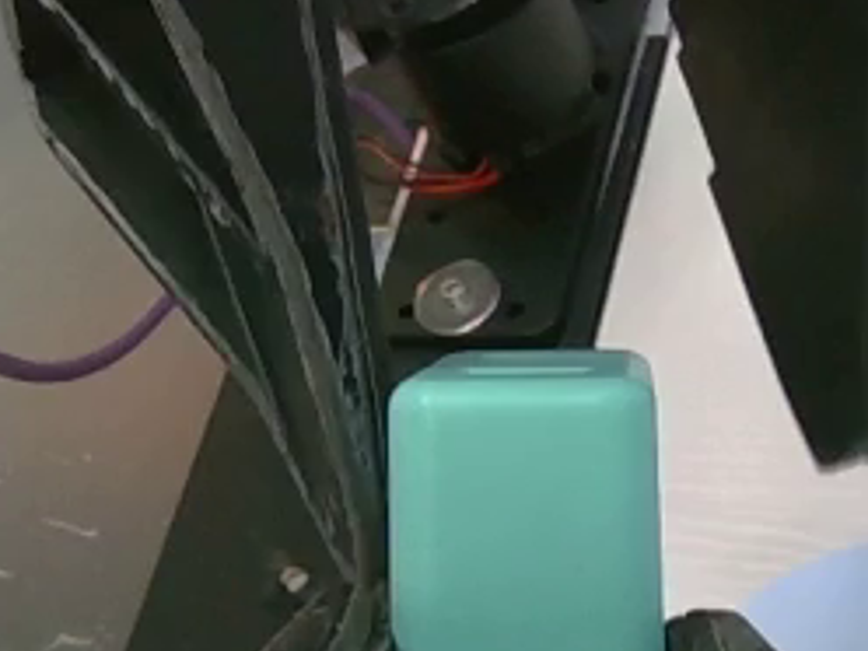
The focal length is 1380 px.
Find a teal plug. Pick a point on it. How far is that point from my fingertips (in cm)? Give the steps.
Where the fingertips would meet: at (535, 626), depth ≈ 14.9 cm
Teal plug: at (526, 565), depth ≈ 12.8 cm
Ahead = object depth - fingertip depth = 12.8 - 14.9 = -2.1 cm
Right of the fingertips ≈ 0.0 cm
Down from the fingertips ≈ -0.8 cm
Straight-line distance = √(ahead² + right² + down²) = √((-2.1)² + 0.0² + (-0.8)²) = 2.2 cm
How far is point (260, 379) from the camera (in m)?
0.157
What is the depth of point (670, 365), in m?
0.420
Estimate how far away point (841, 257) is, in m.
0.167
